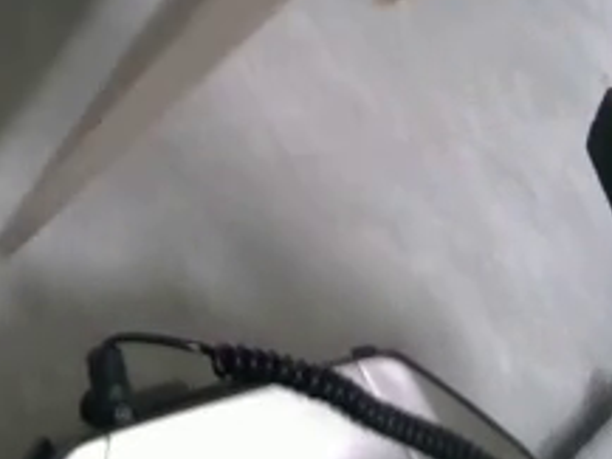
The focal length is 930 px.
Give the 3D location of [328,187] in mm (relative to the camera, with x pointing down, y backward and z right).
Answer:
(-44, -918, 19)

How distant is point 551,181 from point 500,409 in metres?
0.256

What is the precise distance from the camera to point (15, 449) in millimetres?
748

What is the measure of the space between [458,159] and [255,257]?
0.262m

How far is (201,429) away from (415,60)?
555mm

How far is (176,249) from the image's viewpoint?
2.736 ft

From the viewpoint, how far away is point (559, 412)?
1.021 m

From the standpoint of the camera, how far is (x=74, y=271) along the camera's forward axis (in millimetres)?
785

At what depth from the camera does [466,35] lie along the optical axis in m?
1.024

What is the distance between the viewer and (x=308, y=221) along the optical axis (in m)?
0.904

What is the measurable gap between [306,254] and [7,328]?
0.294 m

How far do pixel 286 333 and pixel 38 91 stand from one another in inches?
12.63

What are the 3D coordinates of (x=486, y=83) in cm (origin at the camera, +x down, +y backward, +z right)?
(-16.3, -102.9, 19.3)

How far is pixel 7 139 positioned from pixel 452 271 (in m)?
0.472

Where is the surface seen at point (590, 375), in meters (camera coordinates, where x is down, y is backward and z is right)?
(0.154, -1.046, 0.301)

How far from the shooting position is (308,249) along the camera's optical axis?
2.955 feet

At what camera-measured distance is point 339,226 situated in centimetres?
92.0

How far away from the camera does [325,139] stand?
923mm
